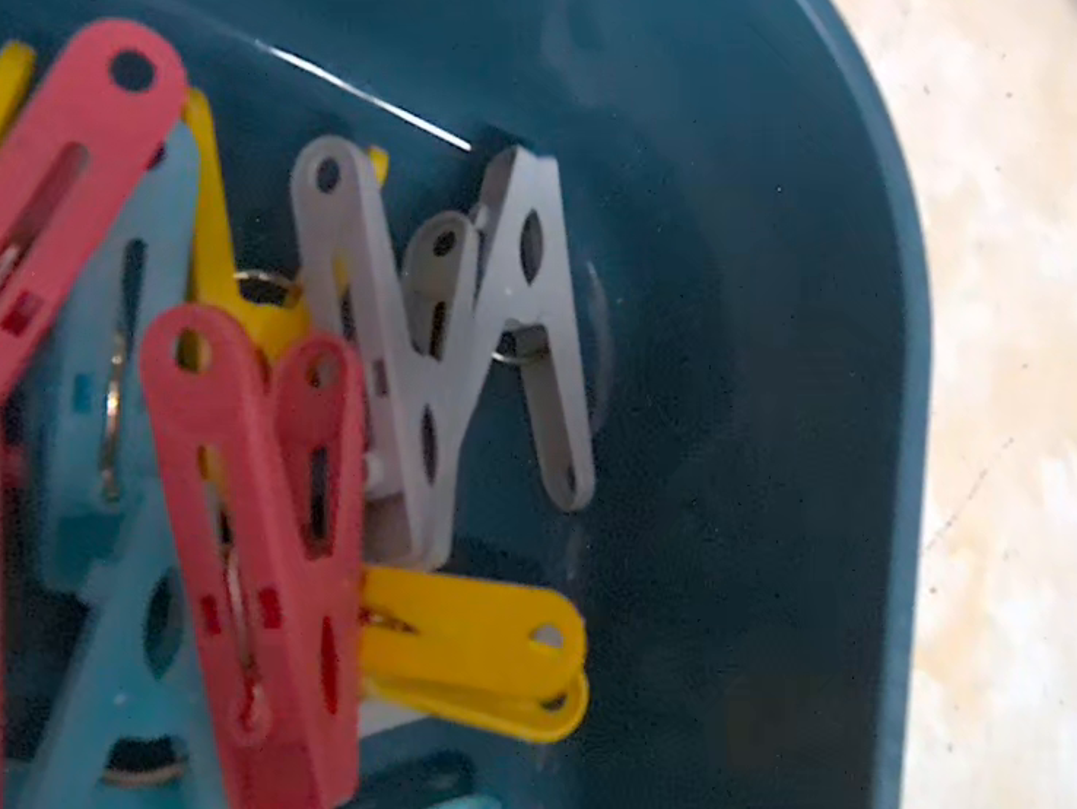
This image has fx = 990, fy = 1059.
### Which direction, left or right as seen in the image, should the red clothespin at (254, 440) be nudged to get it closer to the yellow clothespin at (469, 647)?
Right

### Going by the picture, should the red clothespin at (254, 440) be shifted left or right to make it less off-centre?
Right

